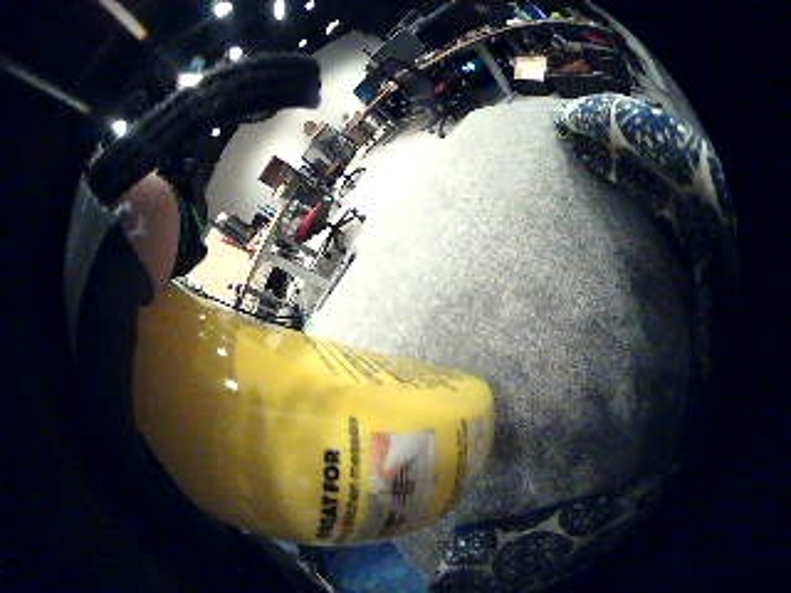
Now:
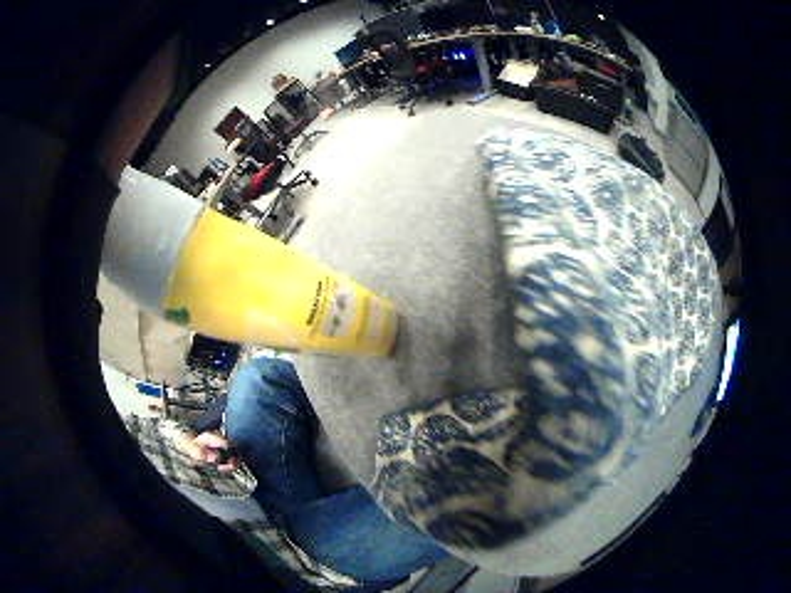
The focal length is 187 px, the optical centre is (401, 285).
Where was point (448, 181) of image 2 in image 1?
[523, 182]
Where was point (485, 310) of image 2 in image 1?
[624, 374]
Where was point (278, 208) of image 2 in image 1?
[330, 246]
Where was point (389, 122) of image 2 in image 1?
[422, 147]
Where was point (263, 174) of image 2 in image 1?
[312, 215]
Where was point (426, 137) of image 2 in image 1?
[475, 138]
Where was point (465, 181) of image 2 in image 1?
[548, 178]
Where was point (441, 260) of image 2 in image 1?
[546, 301]
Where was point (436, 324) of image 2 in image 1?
[552, 407]
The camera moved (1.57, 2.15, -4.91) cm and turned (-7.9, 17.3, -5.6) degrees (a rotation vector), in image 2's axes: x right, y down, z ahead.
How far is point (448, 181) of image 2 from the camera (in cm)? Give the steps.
Same point in image 1: (523, 182)
Lens distortion: too large to triangulate
Depth by eye ≈ 17.7 cm
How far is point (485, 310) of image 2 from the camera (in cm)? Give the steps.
Same point in image 1: (624, 374)
Lens distortion: too large to triangulate
Depth by eye ≈ 11.7 cm
